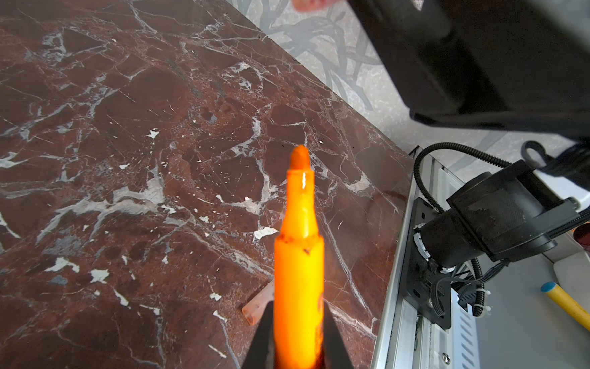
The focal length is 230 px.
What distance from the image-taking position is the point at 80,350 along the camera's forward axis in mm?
139

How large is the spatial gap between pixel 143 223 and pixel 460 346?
361 mm

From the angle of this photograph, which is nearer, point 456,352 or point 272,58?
point 456,352

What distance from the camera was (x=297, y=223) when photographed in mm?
61

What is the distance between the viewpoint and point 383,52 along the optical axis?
0.222ft

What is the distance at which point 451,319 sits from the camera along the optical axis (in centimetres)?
27.8

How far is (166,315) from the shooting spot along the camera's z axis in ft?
0.544

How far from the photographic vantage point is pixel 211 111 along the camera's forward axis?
1.022ft

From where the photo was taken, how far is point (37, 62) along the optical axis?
9.38 inches

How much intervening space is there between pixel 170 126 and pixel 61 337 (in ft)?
0.645

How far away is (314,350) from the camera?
0.207ft

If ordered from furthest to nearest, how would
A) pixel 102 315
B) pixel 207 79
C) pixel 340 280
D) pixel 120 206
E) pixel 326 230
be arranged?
pixel 207 79
pixel 326 230
pixel 340 280
pixel 120 206
pixel 102 315

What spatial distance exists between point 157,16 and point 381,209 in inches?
18.79

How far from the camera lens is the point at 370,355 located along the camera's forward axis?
21.3 cm

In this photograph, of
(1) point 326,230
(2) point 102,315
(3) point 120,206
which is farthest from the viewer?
(1) point 326,230

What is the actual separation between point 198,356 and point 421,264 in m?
0.280

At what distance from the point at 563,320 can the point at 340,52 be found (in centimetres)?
66.9

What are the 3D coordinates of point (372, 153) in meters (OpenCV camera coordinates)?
(0.153, -0.056, 0.442)

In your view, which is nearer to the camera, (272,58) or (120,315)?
(120,315)

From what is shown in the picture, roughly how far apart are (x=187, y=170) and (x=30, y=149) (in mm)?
117

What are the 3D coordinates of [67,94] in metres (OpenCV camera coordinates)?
(-0.229, -0.085, 0.233)

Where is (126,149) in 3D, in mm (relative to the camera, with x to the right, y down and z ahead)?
(-166, -32, 226)
